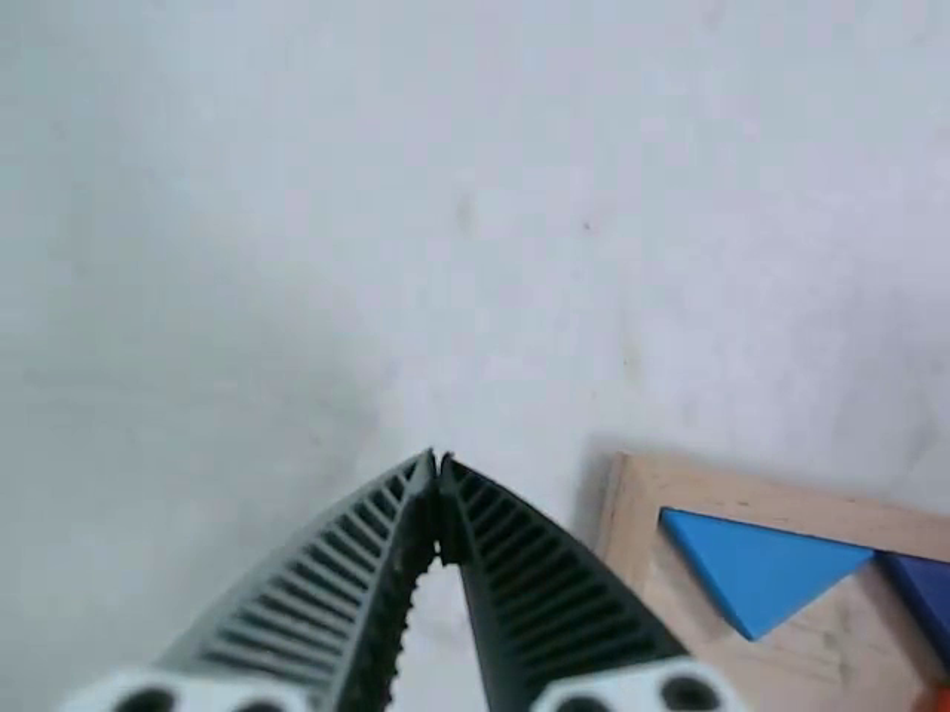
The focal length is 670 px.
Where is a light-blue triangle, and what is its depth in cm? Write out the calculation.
Location: (760, 571)
Edges: (746, 638), (768, 529)
Size in pixels = sqrt((768 - 746)^2 + (638 - 529)^2) = 111 px
Actual size: about 2.3 cm
Depth = focal length * actual size / size in pixels = 670 * 2.3 / 111 = 13.9 cm
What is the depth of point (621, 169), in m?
0.154
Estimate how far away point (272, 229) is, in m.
0.152
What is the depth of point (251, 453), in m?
0.149
